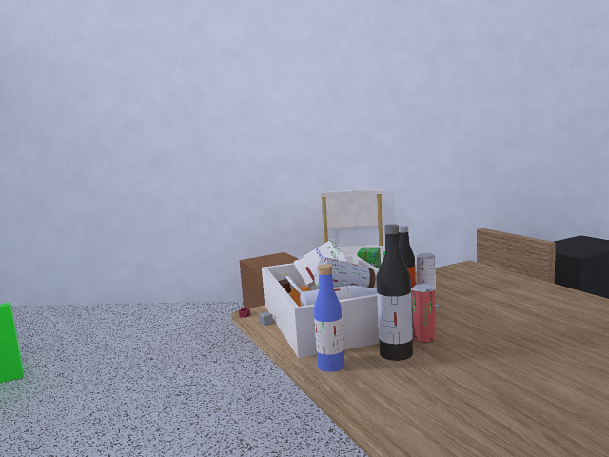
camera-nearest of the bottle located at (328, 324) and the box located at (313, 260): the bottle
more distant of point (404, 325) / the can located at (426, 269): the can located at (426, 269)
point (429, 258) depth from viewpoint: 4.9 feet
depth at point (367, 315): 4.0 feet
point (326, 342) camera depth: 3.6 feet
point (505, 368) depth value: 3.5 feet
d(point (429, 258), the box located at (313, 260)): 1.1 feet
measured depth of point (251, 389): 8.7 feet
